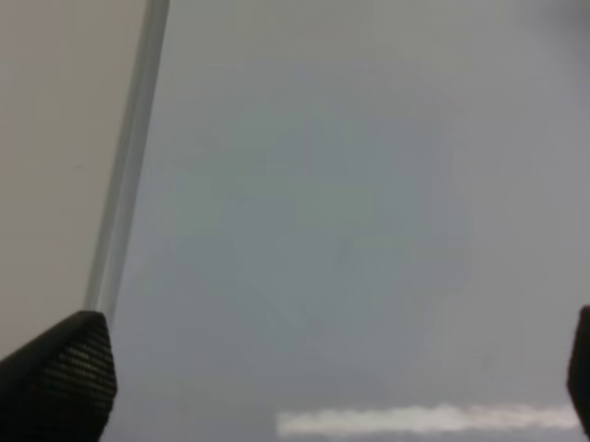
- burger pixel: can't see any burger
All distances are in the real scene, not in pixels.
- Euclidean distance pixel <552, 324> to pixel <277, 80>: 20.0 cm
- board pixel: <350, 184>
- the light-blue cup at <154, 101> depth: no light-blue cup in view
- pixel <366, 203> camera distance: 29.9 cm
